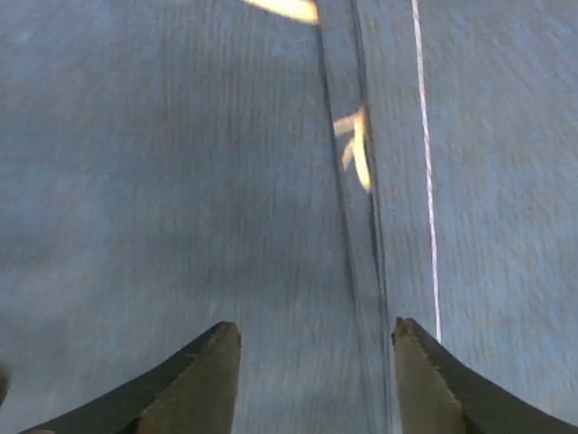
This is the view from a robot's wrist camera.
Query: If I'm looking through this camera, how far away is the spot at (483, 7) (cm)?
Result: About 14.3 cm.
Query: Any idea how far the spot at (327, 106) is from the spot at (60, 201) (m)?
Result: About 0.085 m.
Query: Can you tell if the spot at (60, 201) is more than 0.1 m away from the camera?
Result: Yes.
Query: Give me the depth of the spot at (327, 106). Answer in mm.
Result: About 154 mm.
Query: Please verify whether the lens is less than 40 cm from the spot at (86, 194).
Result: Yes.
